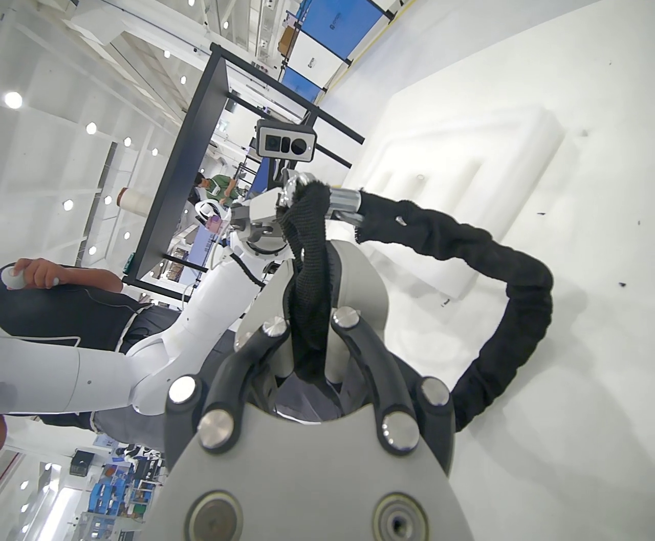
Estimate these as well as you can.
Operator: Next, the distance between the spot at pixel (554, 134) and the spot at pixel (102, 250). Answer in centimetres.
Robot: About 616.9 centimetres
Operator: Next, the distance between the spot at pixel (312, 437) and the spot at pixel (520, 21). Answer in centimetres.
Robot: About 200.0 centimetres
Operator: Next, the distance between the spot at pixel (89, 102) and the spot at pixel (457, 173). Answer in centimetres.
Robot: About 533.0 centimetres
